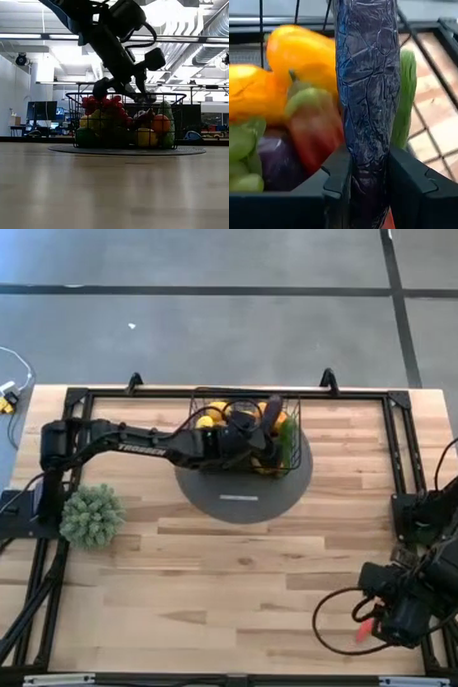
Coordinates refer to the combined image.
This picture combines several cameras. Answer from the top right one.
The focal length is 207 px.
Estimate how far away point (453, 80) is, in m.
0.398
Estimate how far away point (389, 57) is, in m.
0.086
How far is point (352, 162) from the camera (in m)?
0.087
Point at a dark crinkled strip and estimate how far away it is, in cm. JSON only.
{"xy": [367, 83], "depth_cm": 8.4}
